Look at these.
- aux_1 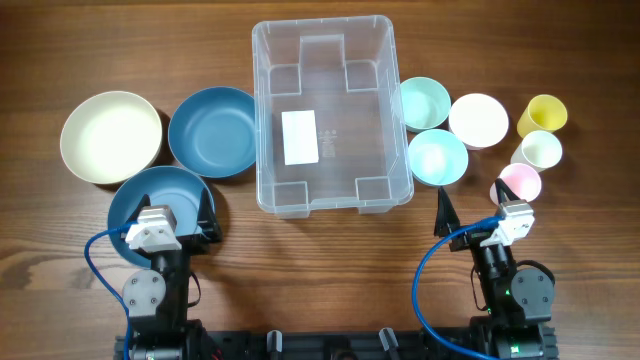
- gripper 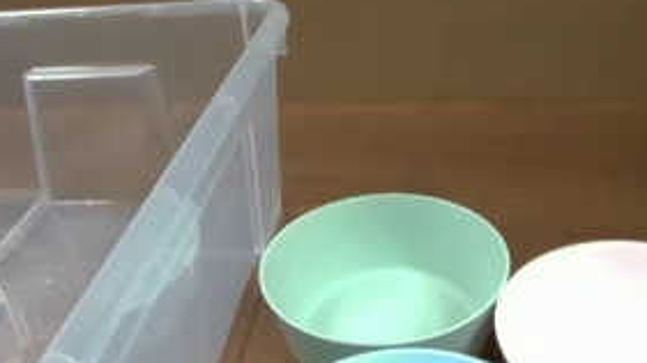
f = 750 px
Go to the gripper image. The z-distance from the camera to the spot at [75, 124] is 19.7 inches.
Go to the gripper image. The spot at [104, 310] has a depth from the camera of 8.2 inches.
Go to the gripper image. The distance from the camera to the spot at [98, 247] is 18.8 inches.
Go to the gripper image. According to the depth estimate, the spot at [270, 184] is 17.8 inches from the camera.
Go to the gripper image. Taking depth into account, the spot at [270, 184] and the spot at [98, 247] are 4.7 inches apart.
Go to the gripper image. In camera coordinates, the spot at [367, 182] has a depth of 20.6 inches.
